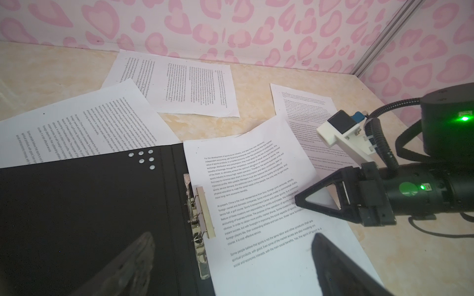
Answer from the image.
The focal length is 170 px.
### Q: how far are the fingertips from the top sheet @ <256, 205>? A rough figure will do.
19 centimeters

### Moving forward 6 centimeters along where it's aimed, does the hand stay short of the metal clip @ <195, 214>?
yep

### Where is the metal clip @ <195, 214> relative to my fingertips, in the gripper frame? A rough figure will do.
left 5 centimeters, down 10 centimeters, forward 12 centimeters

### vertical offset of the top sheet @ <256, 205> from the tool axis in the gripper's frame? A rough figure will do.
down 12 centimeters

